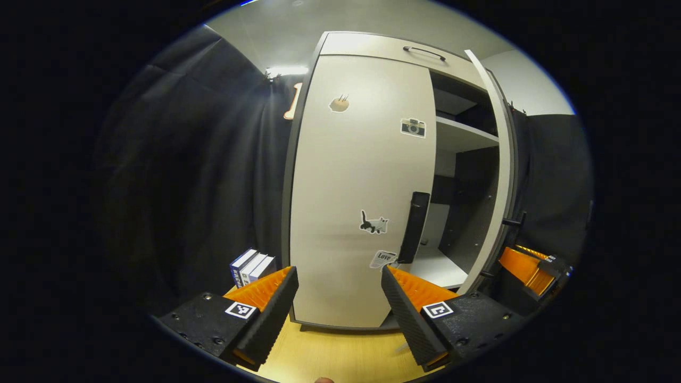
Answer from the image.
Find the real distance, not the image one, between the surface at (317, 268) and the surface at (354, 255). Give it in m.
0.09 m.
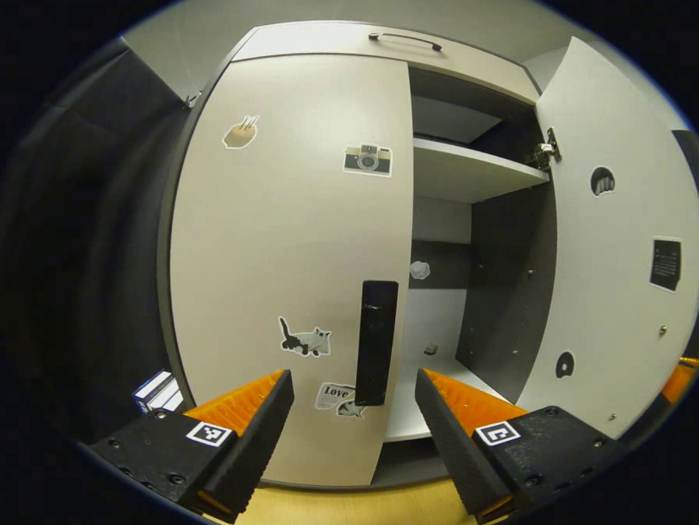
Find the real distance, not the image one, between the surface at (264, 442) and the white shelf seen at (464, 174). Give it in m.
0.42 m.
